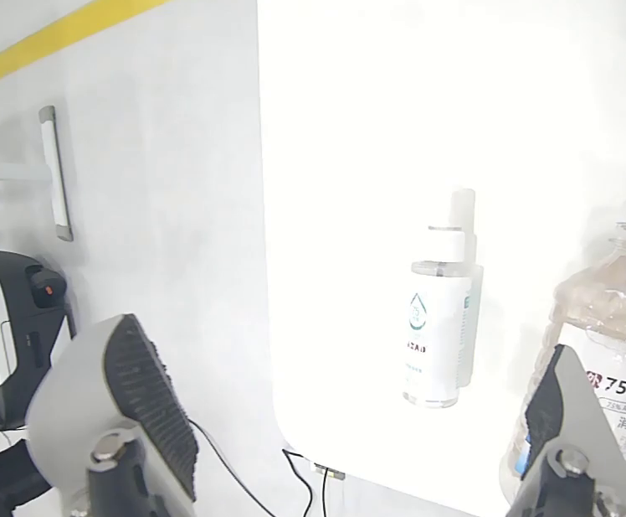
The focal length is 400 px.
Q: Please tell me the depth of the small spray bottle seen at (439,319) as seen from the camera. I need it in m.
A: Maybe 0.24 meters.
Q: Compute the depth of the surface at (22,98) in camera coordinates. I need it in m.
A: The depth is 1.76 meters.
Q: I'd like the distance from the camera to the surface at (218,243). I need it in m.
A: The camera is 1.25 meters from the surface at (218,243).
Q: How far from the camera would you say the surface at (28,53) is? I need it in m.
A: I'd say 1.70 meters.
Q: How far is the small spray bottle seen at (439,319) to the surface at (22,98)? I need it in m.
A: roughly 2.07 meters
